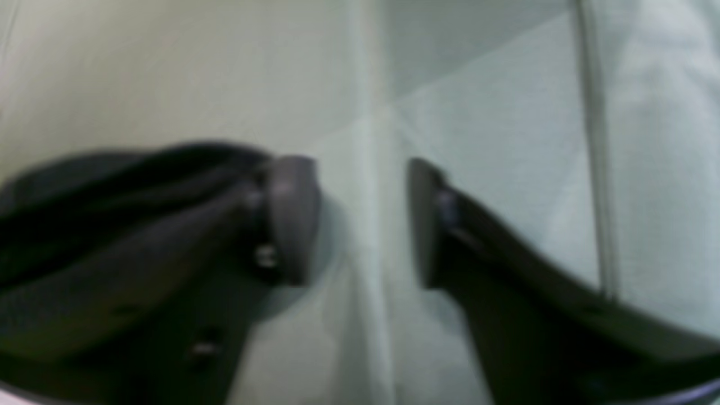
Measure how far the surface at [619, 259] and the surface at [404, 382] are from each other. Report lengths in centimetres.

Around 15.7cm, point to point.

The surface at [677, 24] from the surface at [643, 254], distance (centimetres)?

About 16.1cm, straight-line.

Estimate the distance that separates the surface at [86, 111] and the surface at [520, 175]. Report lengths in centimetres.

Around 27.5cm.

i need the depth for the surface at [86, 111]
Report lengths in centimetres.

The depth is 18.9cm.

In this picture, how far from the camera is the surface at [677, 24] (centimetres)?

20.8cm, roughly.

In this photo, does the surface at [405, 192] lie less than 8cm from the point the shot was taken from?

No

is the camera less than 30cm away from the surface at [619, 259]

Yes

